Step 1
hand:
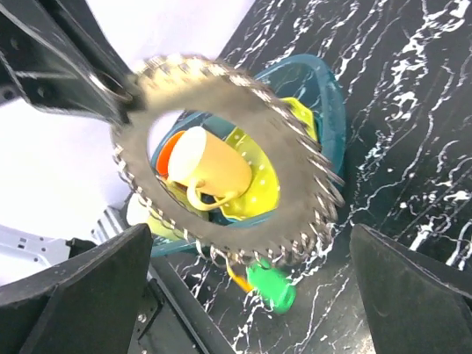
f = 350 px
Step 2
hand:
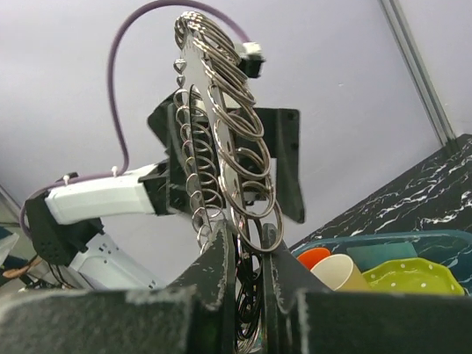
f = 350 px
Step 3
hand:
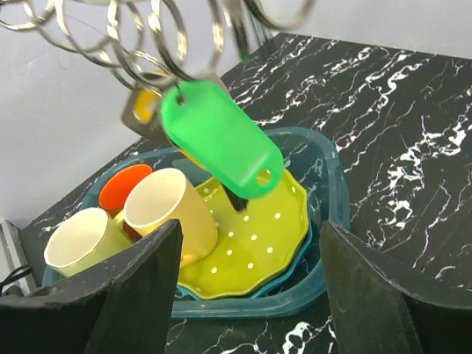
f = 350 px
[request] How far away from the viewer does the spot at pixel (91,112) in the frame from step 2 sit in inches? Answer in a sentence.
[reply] The z-distance from the camera to the spot at pixel (91,112) in the frame from step 2 is 32.1 inches.
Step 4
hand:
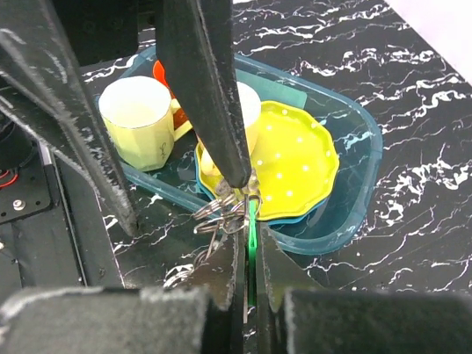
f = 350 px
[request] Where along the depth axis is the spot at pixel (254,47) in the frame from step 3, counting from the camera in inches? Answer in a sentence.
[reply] From the lens, the spot at pixel (254,47) in the frame from step 3 is about 35.1 inches away.
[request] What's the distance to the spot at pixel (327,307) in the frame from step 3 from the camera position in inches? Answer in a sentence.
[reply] The spot at pixel (327,307) in the frame from step 3 has a depth from the camera of 14.0 inches.
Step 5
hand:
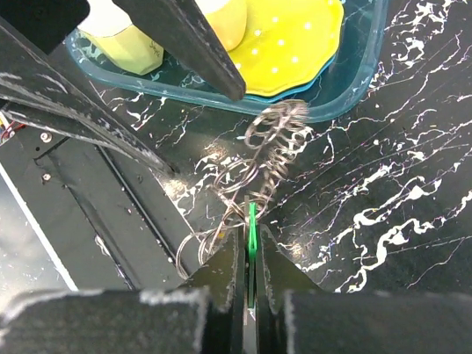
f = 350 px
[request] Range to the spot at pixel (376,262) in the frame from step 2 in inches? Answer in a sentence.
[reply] The scene depth at the spot at pixel (376,262) in the frame from step 2 is 23.0 inches.
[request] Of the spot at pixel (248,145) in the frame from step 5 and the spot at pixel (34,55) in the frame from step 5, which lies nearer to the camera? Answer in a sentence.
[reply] Between the spot at pixel (248,145) in the frame from step 5 and the spot at pixel (34,55) in the frame from step 5, the one more in the foreground is the spot at pixel (34,55) in the frame from step 5.
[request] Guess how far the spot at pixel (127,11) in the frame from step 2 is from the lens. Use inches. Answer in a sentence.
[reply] Looking through the camera, the spot at pixel (127,11) in the frame from step 2 is about 30.5 inches away.
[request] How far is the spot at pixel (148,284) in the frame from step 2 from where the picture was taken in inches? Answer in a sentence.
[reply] The picture puts the spot at pixel (148,284) in the frame from step 2 at a depth of 23.6 inches.
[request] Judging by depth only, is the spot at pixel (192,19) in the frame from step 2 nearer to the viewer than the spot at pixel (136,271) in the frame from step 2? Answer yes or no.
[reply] Yes.
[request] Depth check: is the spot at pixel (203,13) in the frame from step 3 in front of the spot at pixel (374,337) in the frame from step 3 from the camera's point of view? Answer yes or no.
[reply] No.
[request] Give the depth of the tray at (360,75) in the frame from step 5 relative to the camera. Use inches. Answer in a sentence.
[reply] The distance from the camera to the tray at (360,75) in the frame from step 5 is 14.4 inches.
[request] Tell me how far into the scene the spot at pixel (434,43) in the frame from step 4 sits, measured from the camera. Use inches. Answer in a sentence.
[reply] Relative to the camera, the spot at pixel (434,43) in the frame from step 4 sits at a depth of 27.6 inches.
